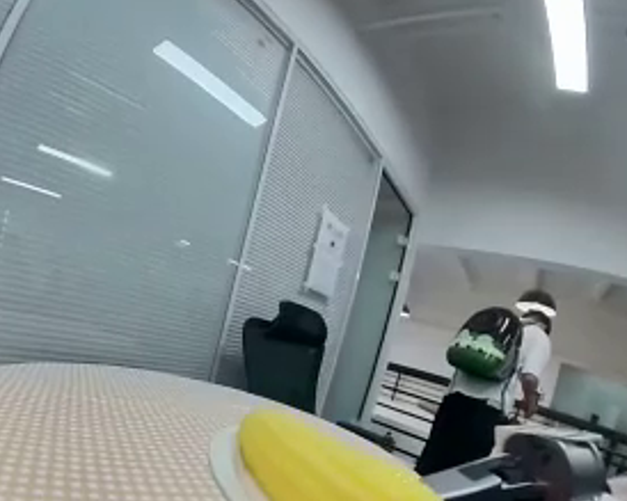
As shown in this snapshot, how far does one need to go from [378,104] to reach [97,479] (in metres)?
2.648

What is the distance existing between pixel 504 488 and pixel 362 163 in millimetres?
2344

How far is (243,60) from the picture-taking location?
58.00 inches

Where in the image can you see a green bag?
[488,364]

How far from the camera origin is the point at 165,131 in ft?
3.804

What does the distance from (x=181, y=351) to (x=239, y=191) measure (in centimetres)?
69.6

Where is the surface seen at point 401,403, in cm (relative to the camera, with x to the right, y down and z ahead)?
(92.9, 143.5, 325.1)

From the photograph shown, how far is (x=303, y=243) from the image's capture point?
1.852 m

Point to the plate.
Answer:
(234, 472)

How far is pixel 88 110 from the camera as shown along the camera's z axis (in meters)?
0.926

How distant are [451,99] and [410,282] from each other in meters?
1.776

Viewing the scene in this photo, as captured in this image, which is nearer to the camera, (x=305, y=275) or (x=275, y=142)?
(x=275, y=142)

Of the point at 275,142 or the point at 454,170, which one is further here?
the point at 454,170

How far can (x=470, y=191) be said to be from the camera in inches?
126.07

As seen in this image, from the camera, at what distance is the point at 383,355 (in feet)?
9.945

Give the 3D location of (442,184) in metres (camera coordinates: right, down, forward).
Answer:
(1.157, -0.621, 3.334)

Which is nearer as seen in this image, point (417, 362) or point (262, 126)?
point (262, 126)

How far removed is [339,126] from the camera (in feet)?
7.004

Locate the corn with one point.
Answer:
(337, 488)

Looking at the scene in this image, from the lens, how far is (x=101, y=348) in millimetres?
932
